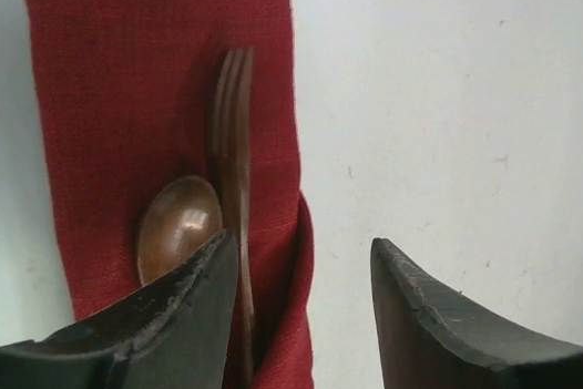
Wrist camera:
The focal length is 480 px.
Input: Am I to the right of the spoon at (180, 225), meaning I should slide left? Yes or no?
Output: Yes
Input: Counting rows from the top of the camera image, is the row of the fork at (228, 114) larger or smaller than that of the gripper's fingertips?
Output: The row number is smaller for the fork at (228, 114).
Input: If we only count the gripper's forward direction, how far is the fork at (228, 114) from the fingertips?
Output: About 3.7 cm along the axis.
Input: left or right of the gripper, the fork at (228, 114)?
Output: It's left for the fork at (228, 114).
